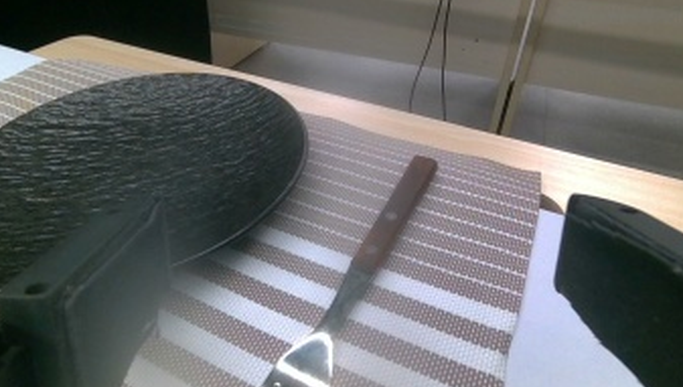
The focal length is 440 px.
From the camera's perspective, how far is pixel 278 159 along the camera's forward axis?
0.843 ft

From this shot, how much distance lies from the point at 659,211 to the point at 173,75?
350 millimetres

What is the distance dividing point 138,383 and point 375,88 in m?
1.391

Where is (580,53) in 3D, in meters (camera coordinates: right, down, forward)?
(0.652, -0.383, 1.216)

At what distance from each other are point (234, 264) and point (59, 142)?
0.540ft

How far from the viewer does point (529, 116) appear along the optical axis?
158.3 centimetres

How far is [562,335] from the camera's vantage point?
0.193 meters

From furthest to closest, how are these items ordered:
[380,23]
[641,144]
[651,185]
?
1. [641,144]
2. [380,23]
3. [651,185]

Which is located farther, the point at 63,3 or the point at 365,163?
the point at 63,3

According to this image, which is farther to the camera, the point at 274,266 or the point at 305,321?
the point at 274,266

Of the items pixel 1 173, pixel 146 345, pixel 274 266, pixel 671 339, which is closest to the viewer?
pixel 671 339

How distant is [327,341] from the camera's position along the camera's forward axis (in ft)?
0.620

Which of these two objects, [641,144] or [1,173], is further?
[641,144]

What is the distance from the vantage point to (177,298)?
204 millimetres

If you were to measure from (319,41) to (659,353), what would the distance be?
1490 mm

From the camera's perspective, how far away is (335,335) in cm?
19.1

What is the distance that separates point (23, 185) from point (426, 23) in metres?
1.227

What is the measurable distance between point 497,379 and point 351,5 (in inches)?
52.71

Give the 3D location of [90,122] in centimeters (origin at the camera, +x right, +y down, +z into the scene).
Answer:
(-17.7, -5.0, 30.1)

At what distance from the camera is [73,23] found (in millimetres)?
833

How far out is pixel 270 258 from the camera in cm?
22.4

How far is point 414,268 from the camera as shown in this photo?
0.727 ft

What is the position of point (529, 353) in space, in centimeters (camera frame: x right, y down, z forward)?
(7.8, 6.6, 18.7)
